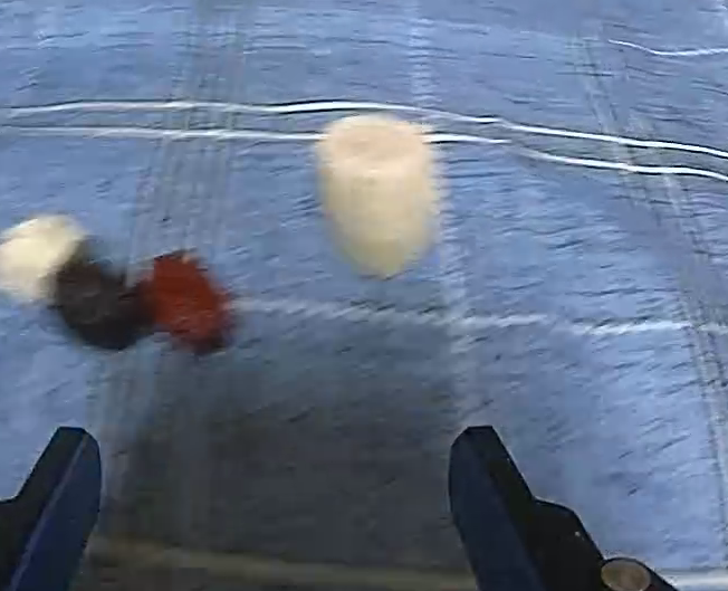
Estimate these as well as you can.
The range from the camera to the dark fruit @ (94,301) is 14.5 centimeters.
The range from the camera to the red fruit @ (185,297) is 15.0 centimeters.
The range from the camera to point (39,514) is 8.3 centimeters.
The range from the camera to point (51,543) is 8.3 centimeters.
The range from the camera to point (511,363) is 15.9 centimeters.
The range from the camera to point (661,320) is 16.8 centimeters.
